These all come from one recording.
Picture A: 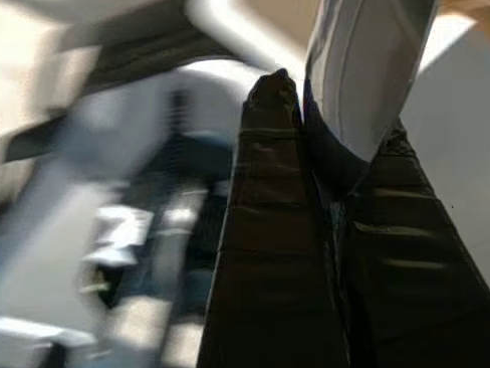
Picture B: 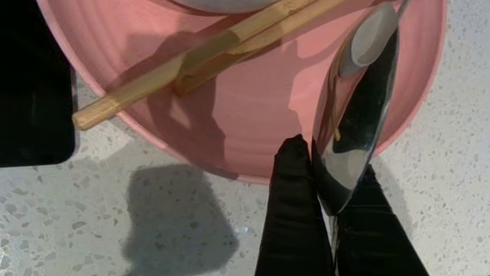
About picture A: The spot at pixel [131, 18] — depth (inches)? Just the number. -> 34.4
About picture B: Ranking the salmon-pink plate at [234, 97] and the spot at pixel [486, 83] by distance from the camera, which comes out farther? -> spot at pixel [486, 83]
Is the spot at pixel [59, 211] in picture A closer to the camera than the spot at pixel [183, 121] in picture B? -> No.
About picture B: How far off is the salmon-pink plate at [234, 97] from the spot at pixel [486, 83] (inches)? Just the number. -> 8.0
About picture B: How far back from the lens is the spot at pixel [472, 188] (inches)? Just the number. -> 10.7
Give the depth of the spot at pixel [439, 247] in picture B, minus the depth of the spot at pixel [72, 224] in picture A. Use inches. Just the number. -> -19.9
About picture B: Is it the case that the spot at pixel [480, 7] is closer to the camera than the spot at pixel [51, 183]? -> No.
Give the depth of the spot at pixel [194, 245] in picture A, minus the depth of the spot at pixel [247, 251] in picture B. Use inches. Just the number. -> 24.3
